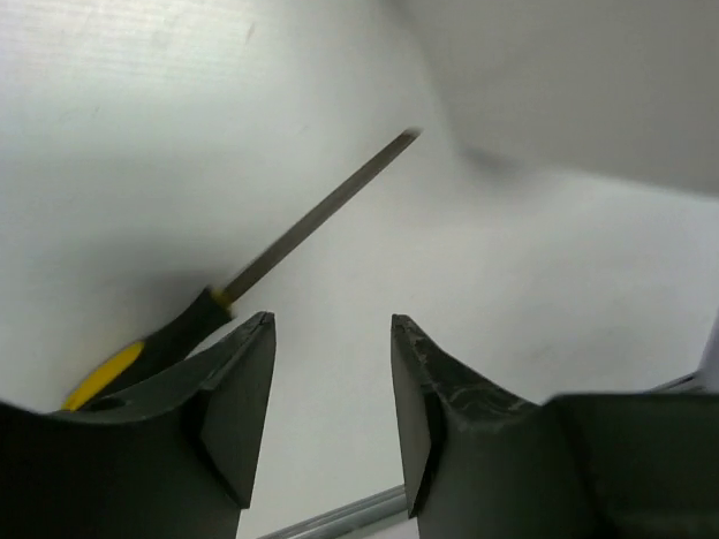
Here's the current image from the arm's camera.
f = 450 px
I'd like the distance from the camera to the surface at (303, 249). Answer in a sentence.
The camera sees the surface at (303, 249) at a depth of 0.281 meters.
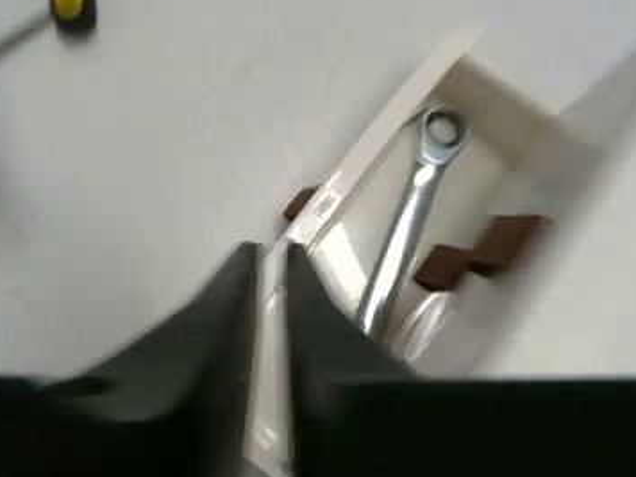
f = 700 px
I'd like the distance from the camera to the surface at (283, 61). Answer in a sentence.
The camera sees the surface at (283, 61) at a depth of 0.457 meters.
